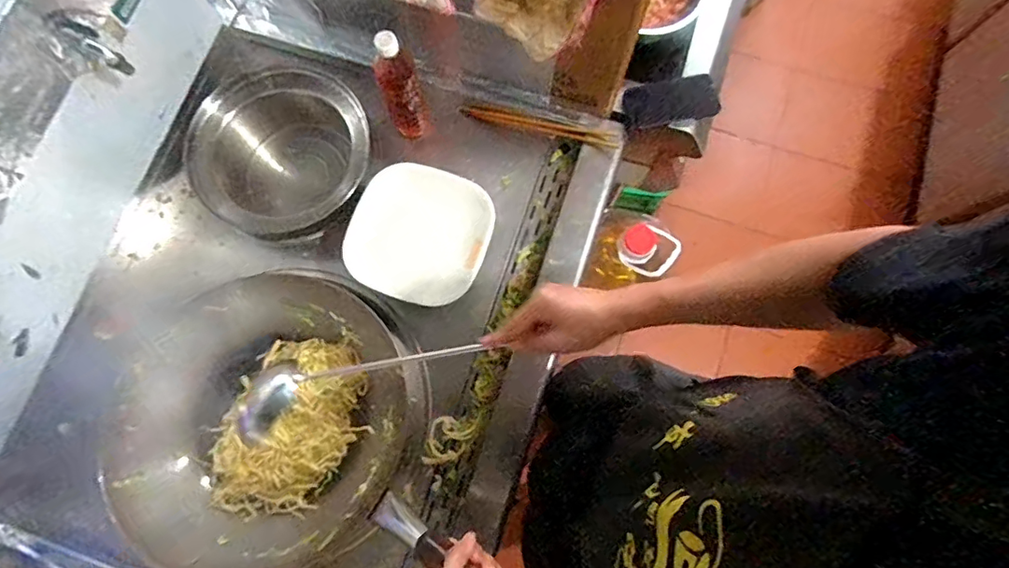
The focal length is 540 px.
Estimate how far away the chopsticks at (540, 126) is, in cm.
98.8
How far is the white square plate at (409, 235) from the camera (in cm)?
86.1
